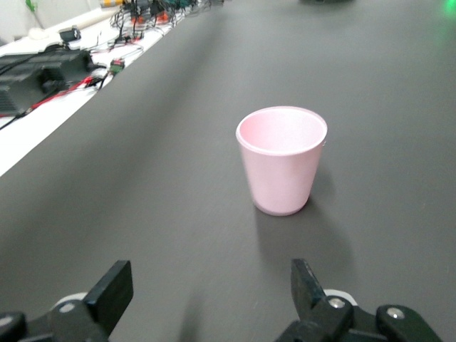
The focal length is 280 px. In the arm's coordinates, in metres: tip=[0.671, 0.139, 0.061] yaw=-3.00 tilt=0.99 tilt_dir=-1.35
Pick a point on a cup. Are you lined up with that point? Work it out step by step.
Cup: pixel (281, 139)
Spot straight below the gripper: (226, 318)
Error right in the image: about 0.062 m
Error up in the image: about 0.144 m
Image right, in the arm's axes = (cos(yaw), sin(yaw)) = (cos(-3.00), sin(-3.00)) = (-0.990, -0.141)
Image up, in the arm's axes = (-sin(yaw), cos(yaw)) = (0.141, -0.990)
Move = error right * image right + error up * image up = 0.062 * (-0.990, -0.141) + 0.144 * (0.141, -0.990) = (-0.041, -0.151) m
Goal = tip + move = (0.671, 0.139) + (-0.041, -0.151) = (0.630, -0.012) m
Distance to move = sqrt((-0.041)^2 + (-0.151)^2) = 0.156 m
Lined up (within 0.02 m)? 0.156 >= 0.02, so no
